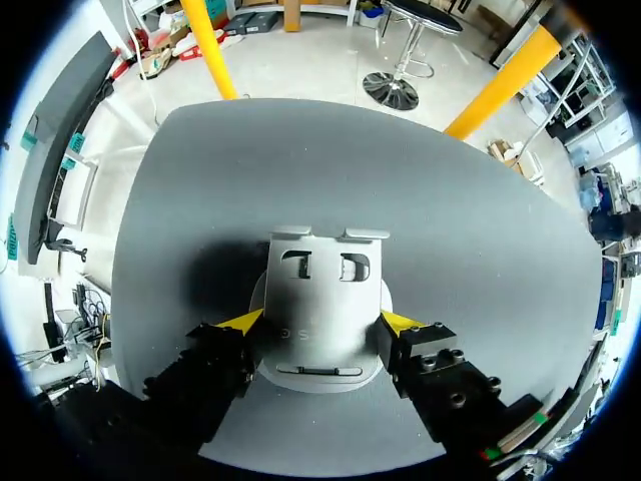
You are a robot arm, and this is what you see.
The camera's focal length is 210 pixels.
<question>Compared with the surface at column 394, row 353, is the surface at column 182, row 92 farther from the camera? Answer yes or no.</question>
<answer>Yes</answer>
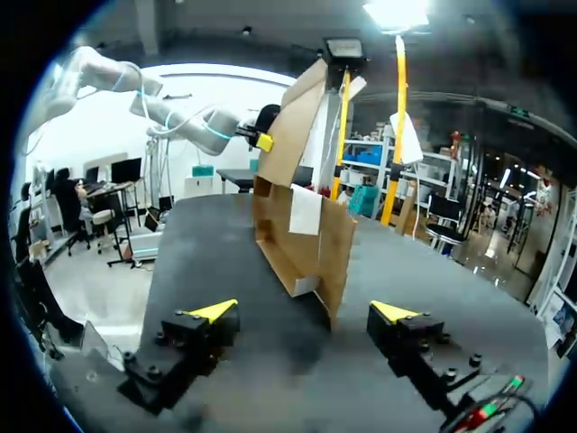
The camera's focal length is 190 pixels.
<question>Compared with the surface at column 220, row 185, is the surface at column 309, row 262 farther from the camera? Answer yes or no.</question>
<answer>No</answer>
